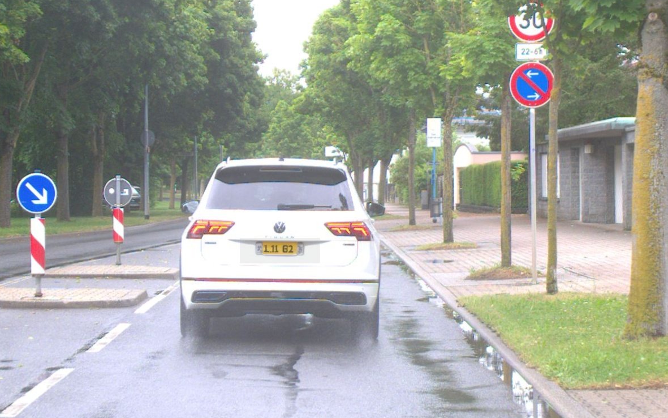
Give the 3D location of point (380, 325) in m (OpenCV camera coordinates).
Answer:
(0.40, 1.00, 16.79)

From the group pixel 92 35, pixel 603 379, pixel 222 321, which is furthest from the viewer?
pixel 92 35

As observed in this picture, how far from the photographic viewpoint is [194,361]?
53.3ft

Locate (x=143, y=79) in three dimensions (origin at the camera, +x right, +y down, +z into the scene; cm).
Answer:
(-670, -452, 6808)

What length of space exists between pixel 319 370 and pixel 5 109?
3728 cm

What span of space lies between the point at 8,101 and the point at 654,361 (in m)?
38.8

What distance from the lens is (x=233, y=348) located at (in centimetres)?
1657

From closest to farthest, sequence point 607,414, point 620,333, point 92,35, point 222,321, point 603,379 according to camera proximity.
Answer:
point 607,414, point 603,379, point 620,333, point 222,321, point 92,35

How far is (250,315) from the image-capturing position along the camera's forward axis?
1678cm

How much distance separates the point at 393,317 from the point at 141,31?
36.0m

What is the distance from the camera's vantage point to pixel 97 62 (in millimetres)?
60946

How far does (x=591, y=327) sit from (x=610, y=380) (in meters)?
3.98

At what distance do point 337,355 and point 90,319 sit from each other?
3696mm

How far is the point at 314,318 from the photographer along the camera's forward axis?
1691cm

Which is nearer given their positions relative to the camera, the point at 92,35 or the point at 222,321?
the point at 222,321

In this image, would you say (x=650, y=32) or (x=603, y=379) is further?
(x=650, y=32)

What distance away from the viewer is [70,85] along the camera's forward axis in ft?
202

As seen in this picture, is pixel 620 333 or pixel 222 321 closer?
pixel 620 333

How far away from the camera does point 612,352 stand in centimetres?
1454

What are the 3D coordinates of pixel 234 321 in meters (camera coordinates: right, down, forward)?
(-0.86, 0.97, 16.72)

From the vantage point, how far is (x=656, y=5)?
15.2 meters

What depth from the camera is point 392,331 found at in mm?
16909

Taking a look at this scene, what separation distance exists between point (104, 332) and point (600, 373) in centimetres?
554
